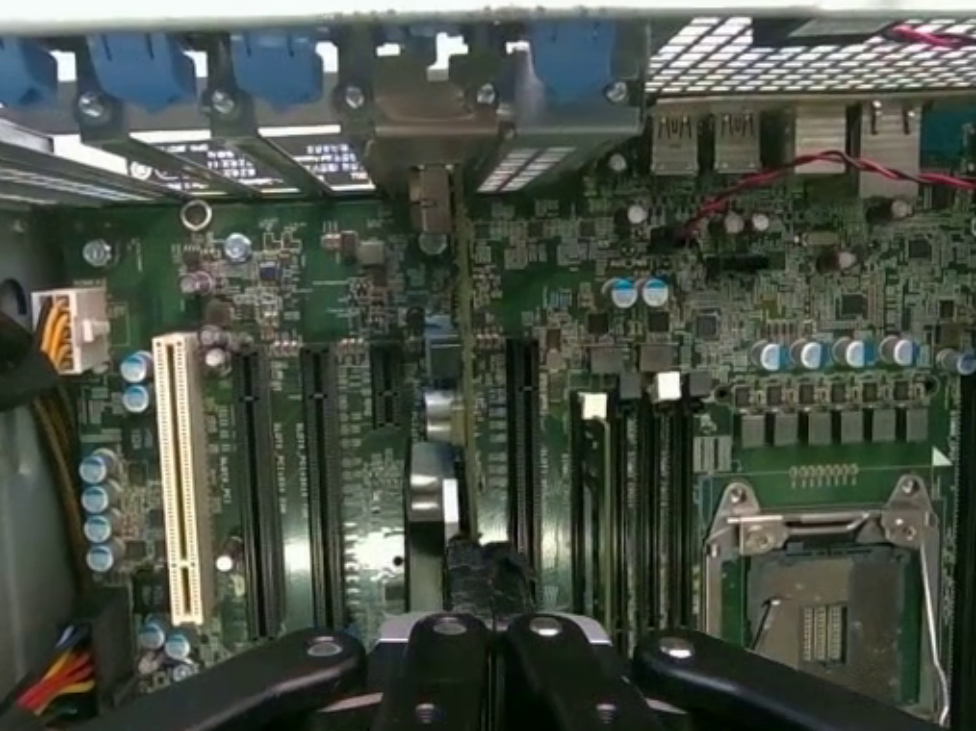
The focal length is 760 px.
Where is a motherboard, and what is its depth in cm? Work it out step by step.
Position in the image: (701, 428)
Endpoints: (76, 388), (959, 424)
Apparent size = √((959 − 76)² + (424 − 388)²) = 884 px
Physical size ≈ 27.5 cm
Depth = focal length × physical size / apparent size = 760 × 27.5 / 884 = 23.6 cm
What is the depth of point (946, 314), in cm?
23.4
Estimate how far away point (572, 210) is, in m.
0.228
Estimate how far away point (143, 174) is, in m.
0.168
